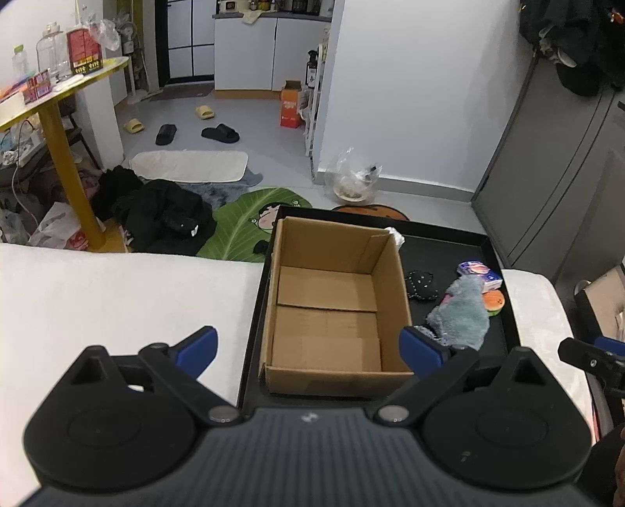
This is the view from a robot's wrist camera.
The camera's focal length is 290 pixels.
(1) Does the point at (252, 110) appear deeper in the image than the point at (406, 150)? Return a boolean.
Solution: true
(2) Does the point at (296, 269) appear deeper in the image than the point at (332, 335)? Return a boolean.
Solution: true
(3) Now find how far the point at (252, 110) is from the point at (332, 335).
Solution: That's roughly 6.5ft.
